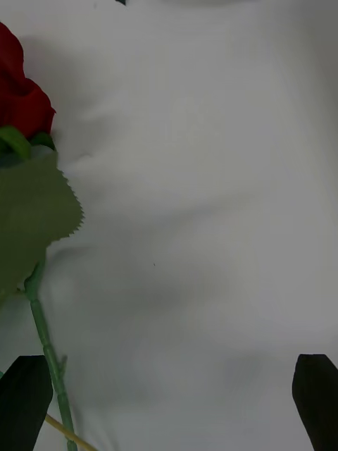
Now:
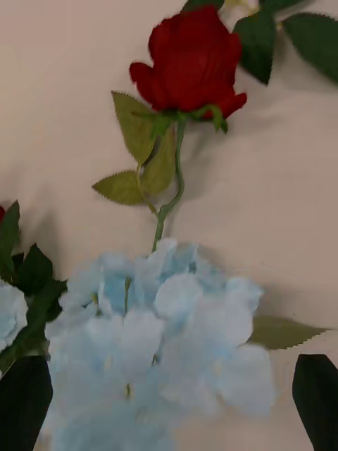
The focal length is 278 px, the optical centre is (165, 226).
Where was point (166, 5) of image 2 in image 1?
out of view
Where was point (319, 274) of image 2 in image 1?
[229, 274]
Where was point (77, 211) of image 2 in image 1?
out of view
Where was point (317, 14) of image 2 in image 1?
out of view
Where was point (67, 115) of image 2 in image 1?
out of view
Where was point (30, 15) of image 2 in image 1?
out of view
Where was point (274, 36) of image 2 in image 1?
out of view
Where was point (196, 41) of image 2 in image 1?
out of view
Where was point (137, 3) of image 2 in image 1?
out of view
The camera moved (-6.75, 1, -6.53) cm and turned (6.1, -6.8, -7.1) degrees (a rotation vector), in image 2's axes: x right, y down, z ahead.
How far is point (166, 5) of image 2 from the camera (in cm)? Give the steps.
In image 1: out of view, so can't triangulate
Depth by eye ~ 24.8 cm
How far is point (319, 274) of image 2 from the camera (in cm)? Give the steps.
In image 1: (229, 274)
Lens distortion: small
Corrected for the turn = (229, 274) rotated by (-6.1, 6.8, 7.1) degrees = (258, 318)
Disparity in x = 258 - 319 = -61 px
Pixels from centre = 258 - 165 = 93 px
Depth = (focal length * move right - pixels from centre * move ahead) / disparity = (278 * (-6.75) - 93 * (-6.53)) / (-61) = (-1876.5 - (-607.29)) / (-61) = -1269.21 / (-61) = 20.8 cm
